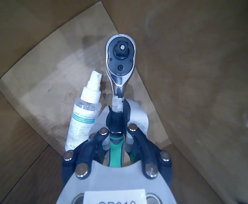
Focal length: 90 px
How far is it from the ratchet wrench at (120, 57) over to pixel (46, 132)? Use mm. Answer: About 192 mm.
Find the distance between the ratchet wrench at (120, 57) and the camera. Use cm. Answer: About 9.2 cm.
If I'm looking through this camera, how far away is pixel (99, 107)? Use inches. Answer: About 5.8 in.
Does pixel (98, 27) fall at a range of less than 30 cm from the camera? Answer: Yes.
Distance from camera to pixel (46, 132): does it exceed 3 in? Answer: Yes.
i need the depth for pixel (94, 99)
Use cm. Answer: About 13.6 cm.
